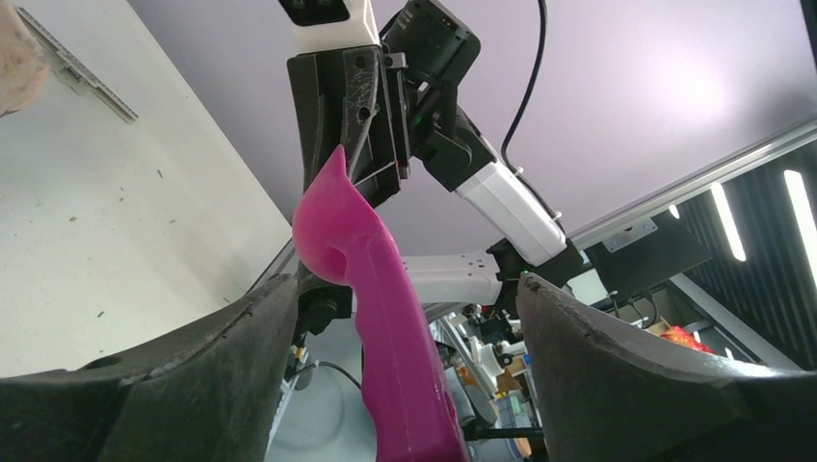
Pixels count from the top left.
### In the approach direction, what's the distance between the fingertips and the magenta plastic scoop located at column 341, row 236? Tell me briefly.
Estimated 4 centimeters.

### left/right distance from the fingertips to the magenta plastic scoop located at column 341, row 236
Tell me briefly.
Something like 3 centimeters to the left.

